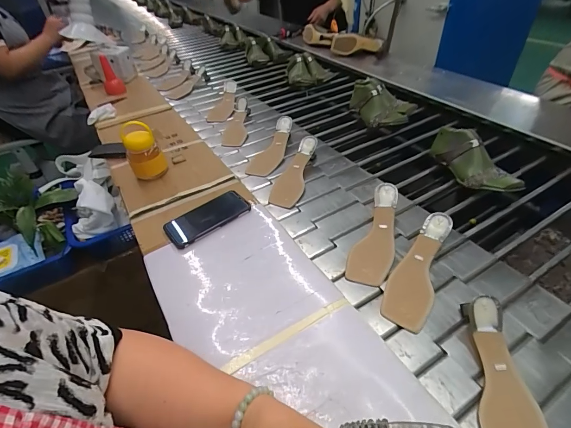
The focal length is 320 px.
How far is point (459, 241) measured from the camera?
0.627 meters

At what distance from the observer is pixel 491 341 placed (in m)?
0.454

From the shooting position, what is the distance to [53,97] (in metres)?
1.391

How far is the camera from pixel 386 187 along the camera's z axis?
2.197 ft

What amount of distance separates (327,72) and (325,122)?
1.107ft

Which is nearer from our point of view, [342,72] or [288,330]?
[288,330]

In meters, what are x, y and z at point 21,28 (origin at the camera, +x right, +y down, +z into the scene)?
(-1.125, -0.788, 1.353)

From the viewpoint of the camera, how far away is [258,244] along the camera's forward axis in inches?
22.93

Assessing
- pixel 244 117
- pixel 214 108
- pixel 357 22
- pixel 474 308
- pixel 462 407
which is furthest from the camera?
pixel 357 22

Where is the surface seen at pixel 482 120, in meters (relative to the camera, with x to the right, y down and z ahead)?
(0.598, -0.285, 0.967)

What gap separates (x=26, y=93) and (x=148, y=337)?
149.2 centimetres

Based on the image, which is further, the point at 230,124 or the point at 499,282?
the point at 230,124

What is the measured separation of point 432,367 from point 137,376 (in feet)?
1.268

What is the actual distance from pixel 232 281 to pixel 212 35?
5.928ft

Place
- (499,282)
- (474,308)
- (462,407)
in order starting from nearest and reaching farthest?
(462,407)
(474,308)
(499,282)

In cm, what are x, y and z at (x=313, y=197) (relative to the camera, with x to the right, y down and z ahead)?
(6.5, -3.9, 74.2)

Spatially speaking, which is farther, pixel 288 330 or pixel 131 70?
pixel 131 70

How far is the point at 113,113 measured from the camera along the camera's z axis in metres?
1.020

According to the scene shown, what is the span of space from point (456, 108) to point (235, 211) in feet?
2.532

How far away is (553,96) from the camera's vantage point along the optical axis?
42.03 inches

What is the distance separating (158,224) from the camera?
25.05 inches

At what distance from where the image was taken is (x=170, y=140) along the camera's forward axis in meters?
0.899
